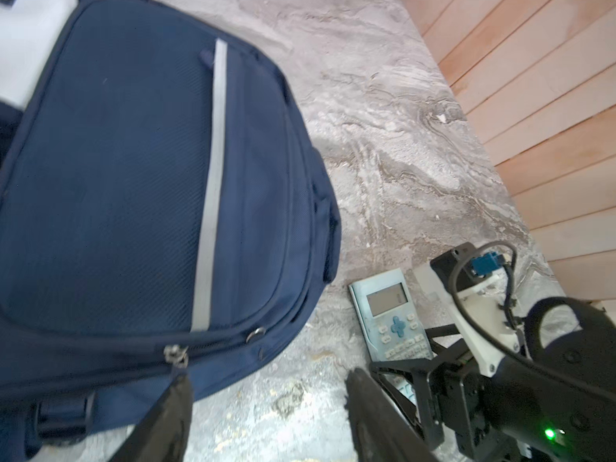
Suppose the gripper doesn't move. Would the bag at [141, 257] need to move left to come in line with it? Reply YES or NO.
Answer:
NO
Would the fingertips overshoot the level of the bag at [141, 257] were the gripper moved 200 millimeters forward along its axis? Reply YES or NO.
Answer:
YES
